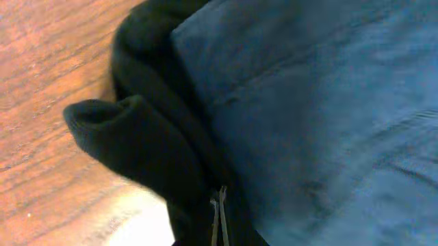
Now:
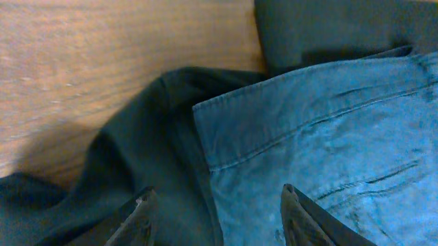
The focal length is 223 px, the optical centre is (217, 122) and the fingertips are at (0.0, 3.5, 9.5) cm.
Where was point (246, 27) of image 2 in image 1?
out of view
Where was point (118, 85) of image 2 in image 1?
[91, 34]
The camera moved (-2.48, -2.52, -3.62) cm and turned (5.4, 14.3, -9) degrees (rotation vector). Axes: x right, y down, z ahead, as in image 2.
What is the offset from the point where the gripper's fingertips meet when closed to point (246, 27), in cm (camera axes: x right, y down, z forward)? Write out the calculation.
In image 1: out of view, so can't triangulate
Estimated depth ≈ 16.4 cm
Right of the camera = (x - centre x) · depth / focal length = (246 - 217) · 16.4 / 223 = 2.1 cm
Down from the camera = (y - centre y) · depth / focal length = (27 - 122) · 16.4 / 223 = -7.0 cm
Offset = (right, down, depth) - fingertips = (2.1, -7.0, 16.4) - (0.0, 3.5, 9.5) = (2.1, -10.5, 6.9) cm
Between the fingers? no
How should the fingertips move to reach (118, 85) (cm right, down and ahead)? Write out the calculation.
In image 1: (91, 34)
Lens distortion: small
With the camera's turn undone = (91, 34) rotated by (-5.4, -14.3, 9) degrees = (29, 18)
Parallax in x = 29 - 118 = -89 px
Pixels from centre = 29 - 217 = -188 px
Depth = (focal length · move right - pixels from centre · move ahead) / parallax = (223 · (-2.48) - (-188) · (-3.62)) / (-89) = (-553.04 - 680.56) / (-89) = -1233.6 / (-89) = 13.9 cm
Right of the camera = (x - centre x) · depth / focal length = (118 - 217) · 13.9 / 223 = -6.2 cm
Down from the camera = (y - centre y) · depth / focal length = (85 - 122) · 13.9 / 223 = -2.3 cm
Offset = (right, down, depth) - fingertips = (-6.2, -2.3, 13.9) - (0.0, 3.5, 9.5) = (-6.2, -5.8, 4.4) cm
Between the fingers? no
